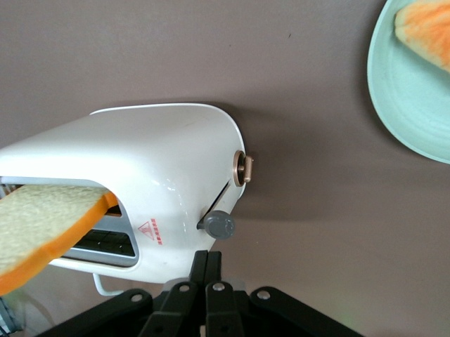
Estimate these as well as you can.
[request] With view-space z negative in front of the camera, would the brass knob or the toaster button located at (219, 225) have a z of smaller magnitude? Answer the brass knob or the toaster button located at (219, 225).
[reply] the toaster button
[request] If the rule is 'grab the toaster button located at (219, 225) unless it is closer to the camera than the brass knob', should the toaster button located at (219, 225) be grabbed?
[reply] no
